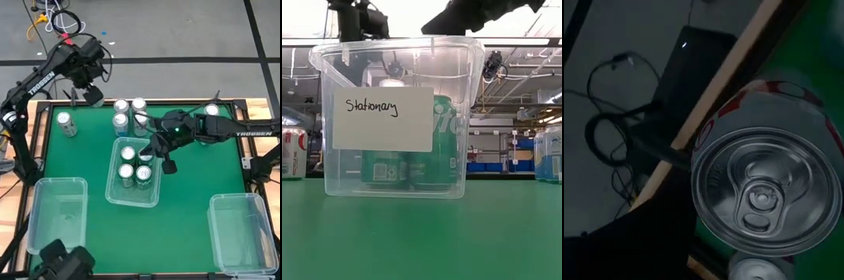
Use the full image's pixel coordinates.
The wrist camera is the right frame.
### please estimate depth for the red-and-white soda can at <765, 191>
Measure in meters. Number only.
0.095

